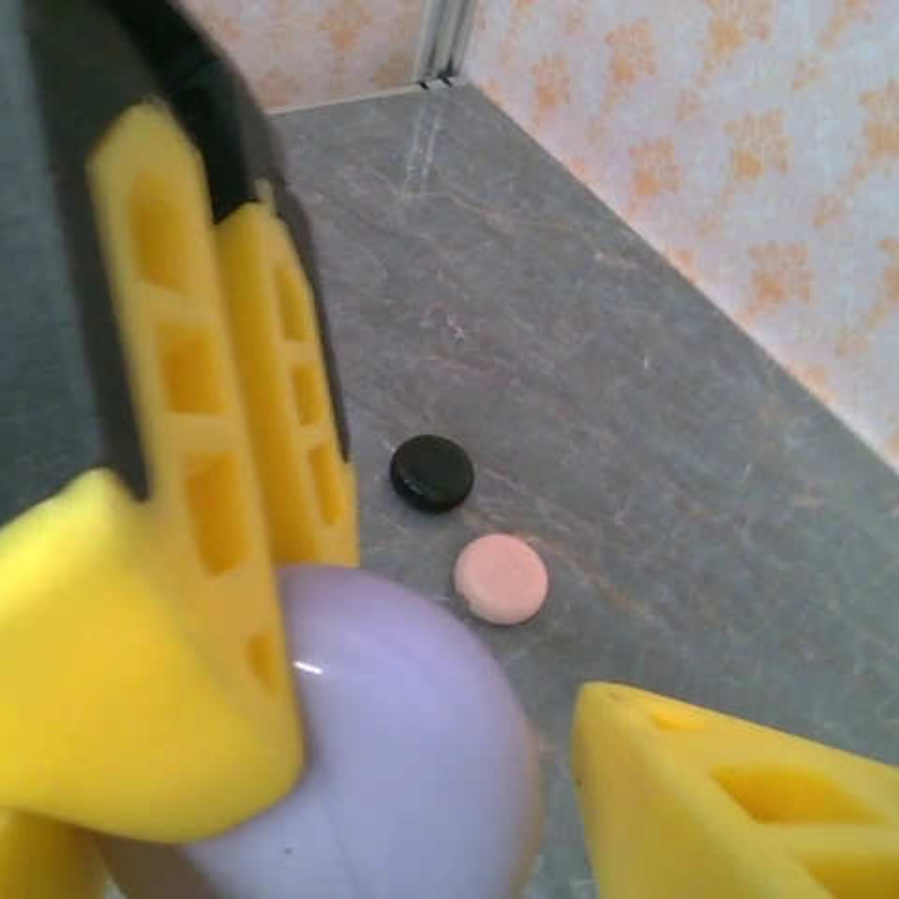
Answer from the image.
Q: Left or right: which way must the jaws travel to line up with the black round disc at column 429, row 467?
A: right
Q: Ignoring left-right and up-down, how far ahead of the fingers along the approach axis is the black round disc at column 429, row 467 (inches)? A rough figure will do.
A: 12in
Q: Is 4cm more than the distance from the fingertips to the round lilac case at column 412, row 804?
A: yes
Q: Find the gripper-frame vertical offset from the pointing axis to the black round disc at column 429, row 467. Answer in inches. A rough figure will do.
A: down 5in
